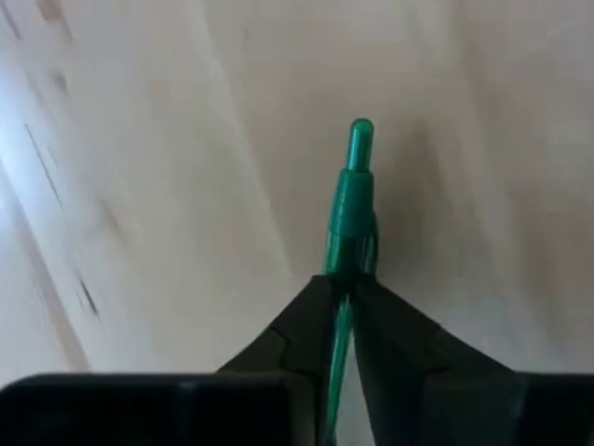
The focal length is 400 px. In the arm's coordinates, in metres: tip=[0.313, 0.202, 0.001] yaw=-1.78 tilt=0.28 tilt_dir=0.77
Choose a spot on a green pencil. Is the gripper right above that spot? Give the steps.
Green pencil: at (348, 212)
Spot straight below the gripper: (355, 281)
Error right in the image ≈ 0.000 m
Error up in the image ≈ 0.024 m
Image right, in the arm's axes = (cos(yaw), sin(yaw)) = (cos(-1.78), sin(-1.78)) = (-0.208, -0.978)
Image up, in the arm's axes = (-sin(yaw), cos(yaw)) = (0.978, -0.208)
Move = error right × image right + error up × image up = 0.000 × (-0.208, -0.978) + 0.024 × (0.978, -0.208) = (0.023, -0.005) m
Target = tip + move = (0.313, 0.202) + (0.023, -0.005) = (0.336, 0.197) m
Distance to move = √(0.023² + (-0.005)²) = 0.024 m
Lined up (within 0.02 m)? 0.024 ≥ 0.02, so no
